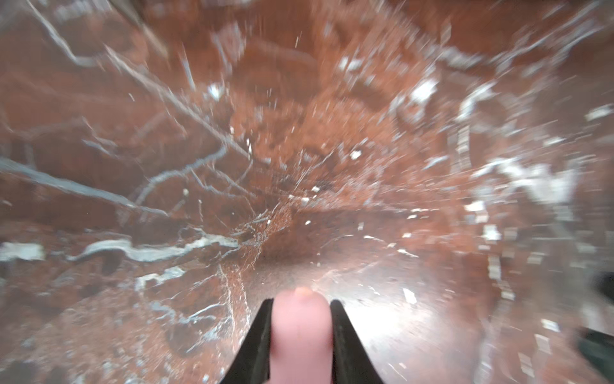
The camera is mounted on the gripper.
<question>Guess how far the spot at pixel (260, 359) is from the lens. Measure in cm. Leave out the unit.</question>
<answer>6.5</answer>
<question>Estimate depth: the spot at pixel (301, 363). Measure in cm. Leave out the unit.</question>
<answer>7.7</answer>
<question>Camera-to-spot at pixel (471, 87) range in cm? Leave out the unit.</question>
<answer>18.5</answer>
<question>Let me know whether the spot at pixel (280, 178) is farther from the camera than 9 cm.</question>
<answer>yes</answer>
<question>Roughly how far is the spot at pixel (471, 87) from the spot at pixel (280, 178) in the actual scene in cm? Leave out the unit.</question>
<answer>17.8</answer>
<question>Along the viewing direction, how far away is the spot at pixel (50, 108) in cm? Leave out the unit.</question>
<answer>16.9</answer>
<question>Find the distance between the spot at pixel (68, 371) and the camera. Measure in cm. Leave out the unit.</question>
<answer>15.8</answer>
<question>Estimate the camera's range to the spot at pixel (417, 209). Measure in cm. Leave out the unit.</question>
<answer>17.6</answer>
